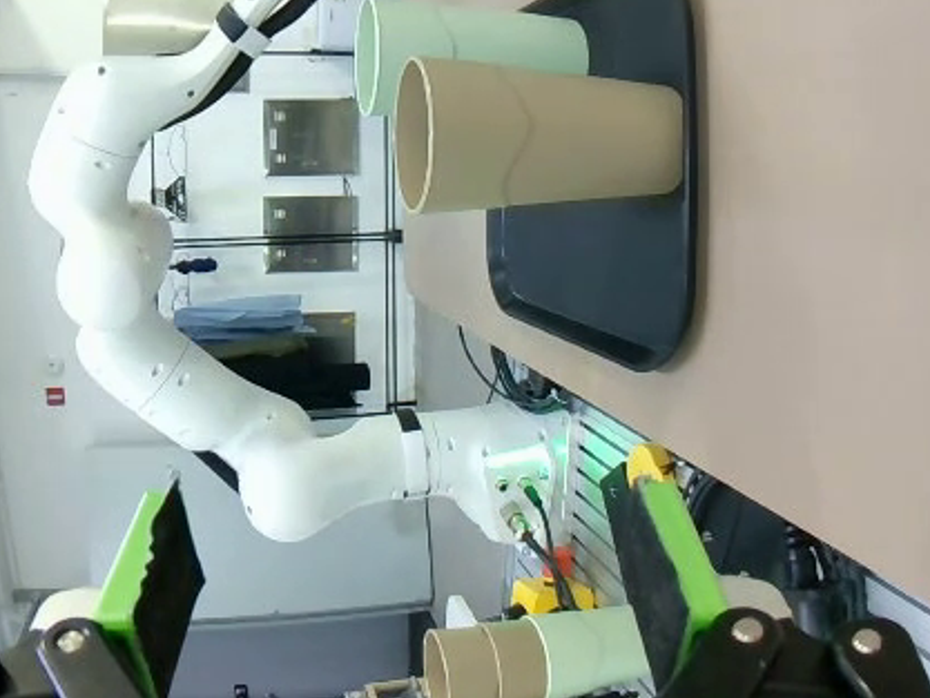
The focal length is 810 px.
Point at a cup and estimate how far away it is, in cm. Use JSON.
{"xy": [400, 27], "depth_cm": 51.6}
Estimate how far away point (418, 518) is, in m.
5.052
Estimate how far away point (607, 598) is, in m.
0.852
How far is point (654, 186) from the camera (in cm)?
45.3
